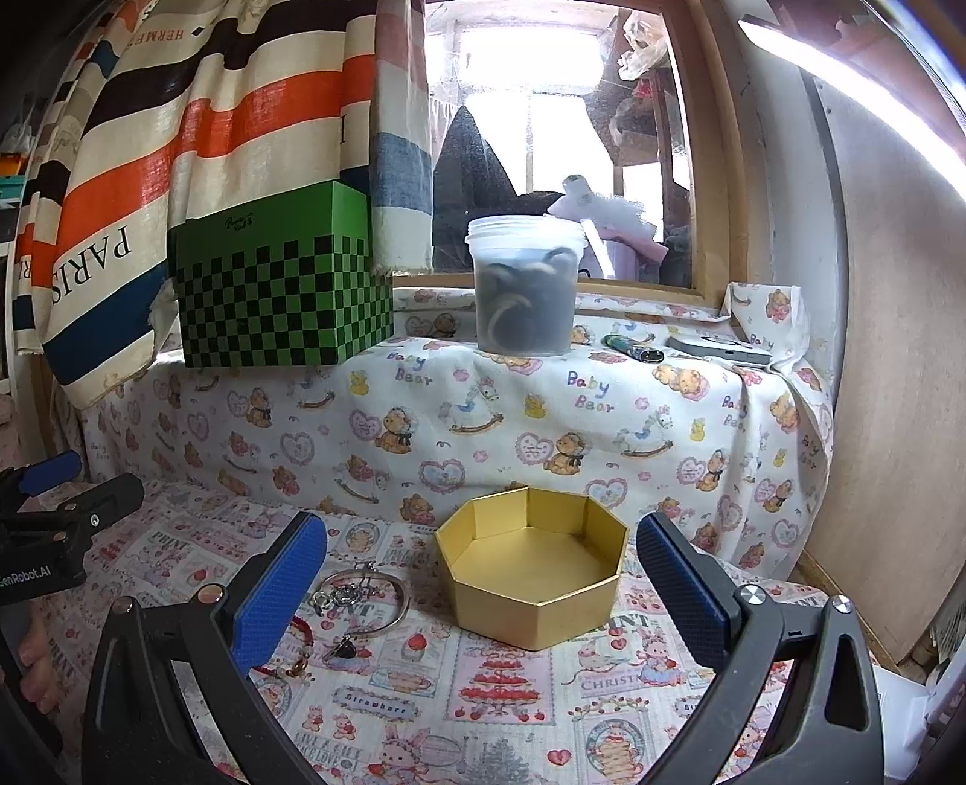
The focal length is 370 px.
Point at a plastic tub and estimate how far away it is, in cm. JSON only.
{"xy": [524, 257], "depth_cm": 24.9}
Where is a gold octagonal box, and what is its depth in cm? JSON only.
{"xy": [531, 560], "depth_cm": 25.6}
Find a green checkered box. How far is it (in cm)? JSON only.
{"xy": [273, 279], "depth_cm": 22.8}
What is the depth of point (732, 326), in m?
0.340
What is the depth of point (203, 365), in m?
0.257
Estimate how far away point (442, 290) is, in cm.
36.6
